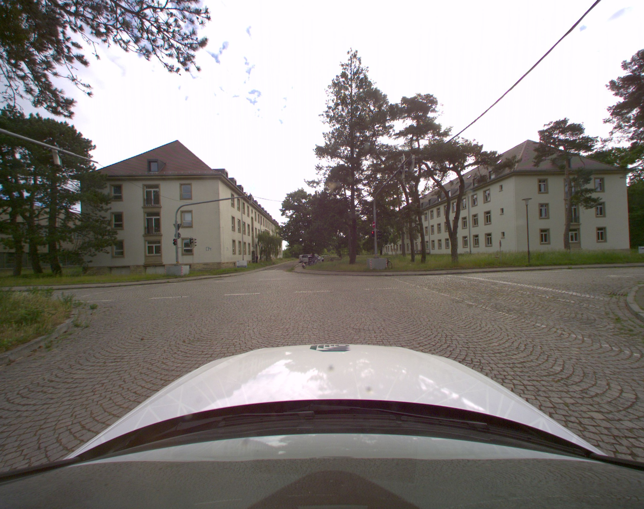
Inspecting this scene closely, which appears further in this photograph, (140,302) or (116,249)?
(116,249)

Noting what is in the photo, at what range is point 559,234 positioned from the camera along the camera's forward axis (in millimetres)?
33560

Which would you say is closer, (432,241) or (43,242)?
(43,242)

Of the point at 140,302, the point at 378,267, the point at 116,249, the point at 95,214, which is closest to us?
the point at 140,302

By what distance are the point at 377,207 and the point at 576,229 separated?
31674mm

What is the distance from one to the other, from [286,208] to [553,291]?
114ft

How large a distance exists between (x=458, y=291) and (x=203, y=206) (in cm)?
3063

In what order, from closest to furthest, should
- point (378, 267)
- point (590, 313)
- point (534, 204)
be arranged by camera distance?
1. point (590, 313)
2. point (378, 267)
3. point (534, 204)

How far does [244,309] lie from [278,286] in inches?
192

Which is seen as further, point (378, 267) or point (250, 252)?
point (250, 252)

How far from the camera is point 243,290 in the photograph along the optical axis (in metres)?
11.3

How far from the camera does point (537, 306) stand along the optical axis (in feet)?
21.9

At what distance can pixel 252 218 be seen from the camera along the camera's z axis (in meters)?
48.5

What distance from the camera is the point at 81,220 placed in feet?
82.2

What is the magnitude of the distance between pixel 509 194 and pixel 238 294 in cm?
3985

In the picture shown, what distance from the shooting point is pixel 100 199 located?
25.2 m

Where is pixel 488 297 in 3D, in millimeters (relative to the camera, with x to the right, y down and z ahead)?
(5390, 1461, 8017)

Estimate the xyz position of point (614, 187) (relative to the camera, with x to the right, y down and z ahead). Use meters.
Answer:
(40.83, -9.17, 34.16)

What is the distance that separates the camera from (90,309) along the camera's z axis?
7.99 metres

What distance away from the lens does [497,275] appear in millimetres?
14104

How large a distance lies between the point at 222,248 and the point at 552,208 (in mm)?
45398

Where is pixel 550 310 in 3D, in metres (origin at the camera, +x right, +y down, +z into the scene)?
(5.81, 1.47, 6.24)

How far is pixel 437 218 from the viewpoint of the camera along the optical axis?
53908 millimetres
